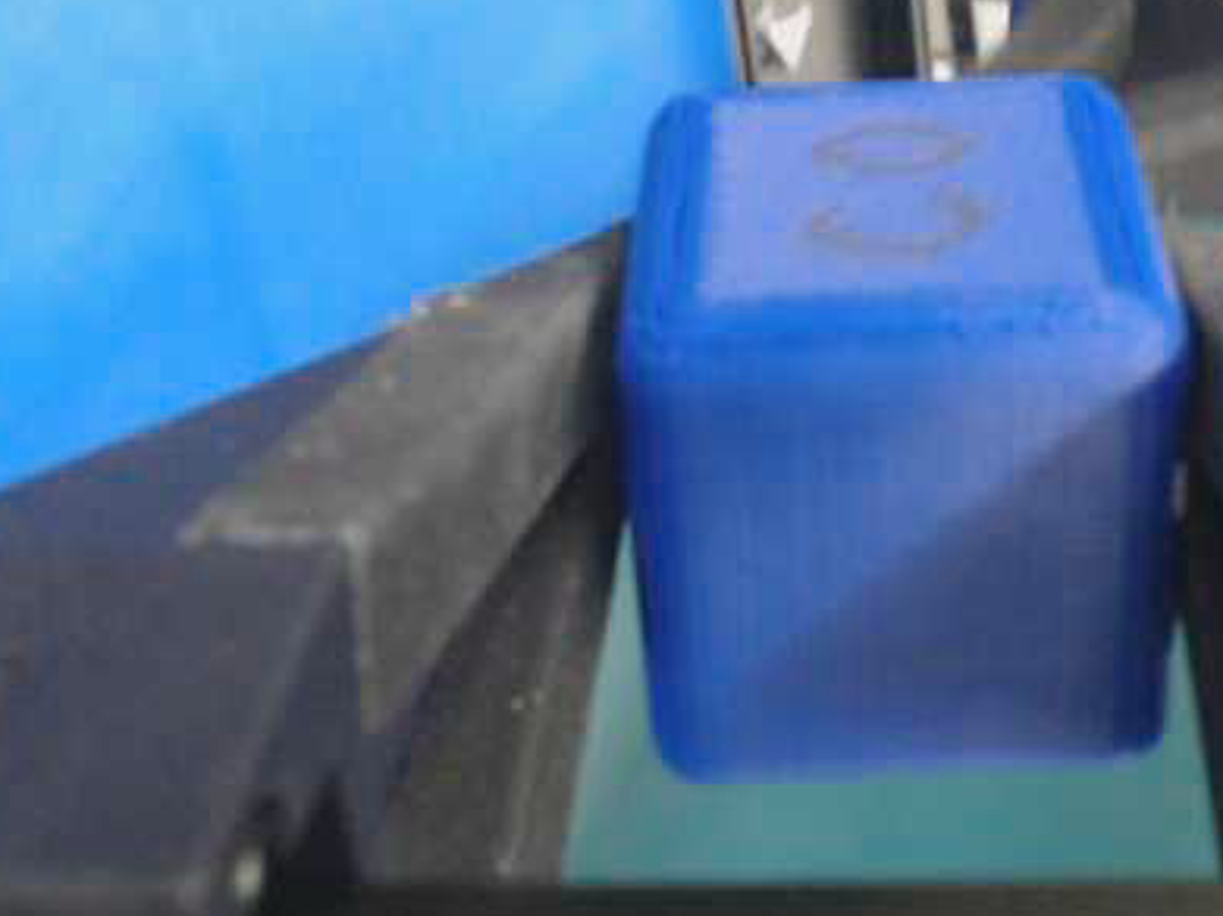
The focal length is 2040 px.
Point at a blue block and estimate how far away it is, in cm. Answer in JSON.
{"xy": [907, 340], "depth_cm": 12.5}
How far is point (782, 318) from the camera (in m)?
0.126
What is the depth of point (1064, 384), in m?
0.127
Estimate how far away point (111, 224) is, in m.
0.464
